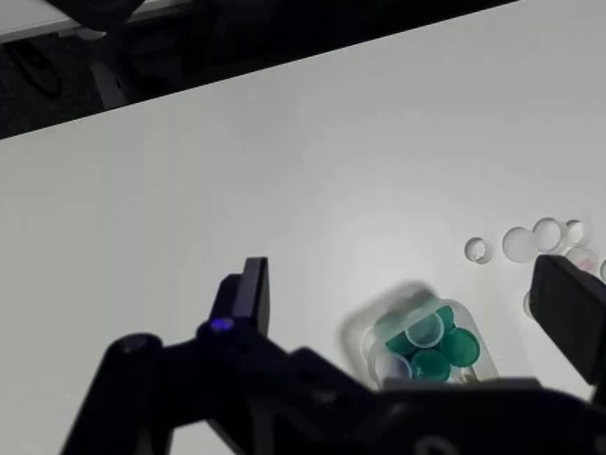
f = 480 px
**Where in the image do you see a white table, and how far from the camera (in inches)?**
column 287, row 168, 19.0 inches

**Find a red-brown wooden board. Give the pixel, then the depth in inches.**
Red-brown wooden board not visible

